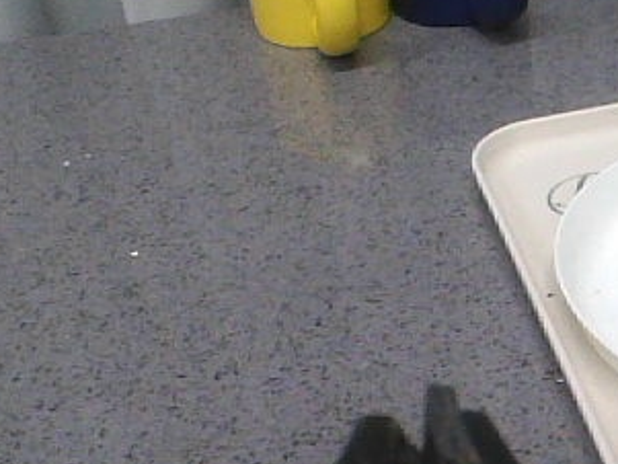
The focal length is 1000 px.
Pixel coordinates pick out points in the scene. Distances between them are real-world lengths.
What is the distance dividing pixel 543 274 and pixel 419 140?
130 millimetres

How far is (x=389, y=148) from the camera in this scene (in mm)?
501

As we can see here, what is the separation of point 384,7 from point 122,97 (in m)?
0.168

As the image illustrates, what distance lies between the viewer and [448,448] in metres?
0.106

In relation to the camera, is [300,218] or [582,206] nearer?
[582,206]

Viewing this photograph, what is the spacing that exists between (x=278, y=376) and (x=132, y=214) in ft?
0.484

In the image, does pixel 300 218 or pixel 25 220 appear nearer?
pixel 300 218

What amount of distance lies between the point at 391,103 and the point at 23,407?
0.831 ft

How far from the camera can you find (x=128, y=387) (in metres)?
0.384

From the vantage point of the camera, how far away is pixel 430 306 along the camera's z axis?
0.393 meters

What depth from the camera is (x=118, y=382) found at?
15.23 inches

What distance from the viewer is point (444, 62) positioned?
0.573m

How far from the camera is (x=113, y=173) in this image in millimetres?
523

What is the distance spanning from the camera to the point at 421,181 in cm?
47.1

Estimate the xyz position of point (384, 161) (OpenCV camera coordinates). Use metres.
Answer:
(0.037, -0.035, 0.492)

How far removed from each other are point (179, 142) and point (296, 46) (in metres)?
0.120

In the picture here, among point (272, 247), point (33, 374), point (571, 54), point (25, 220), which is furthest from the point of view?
point (571, 54)

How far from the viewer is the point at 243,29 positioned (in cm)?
65.7

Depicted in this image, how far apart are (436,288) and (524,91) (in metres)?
0.174

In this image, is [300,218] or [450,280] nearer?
[450,280]

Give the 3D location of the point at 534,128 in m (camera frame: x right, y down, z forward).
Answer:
(0.108, -0.050, 0.473)

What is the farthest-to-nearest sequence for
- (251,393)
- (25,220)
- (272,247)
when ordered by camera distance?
(25,220) > (272,247) > (251,393)

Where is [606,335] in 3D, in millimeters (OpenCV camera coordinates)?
(107, 37, 355)
